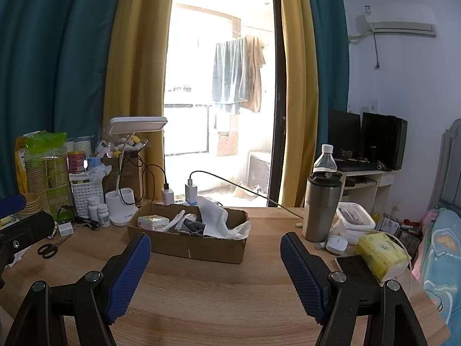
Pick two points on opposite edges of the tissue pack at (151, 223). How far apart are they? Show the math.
Actual size: about 7.5 cm
Endpoints: (137, 223), (169, 223)
Size in the image = 169 - 137 = 32 px
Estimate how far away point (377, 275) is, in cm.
29.3
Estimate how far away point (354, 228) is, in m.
0.45
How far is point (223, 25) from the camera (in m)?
1.64
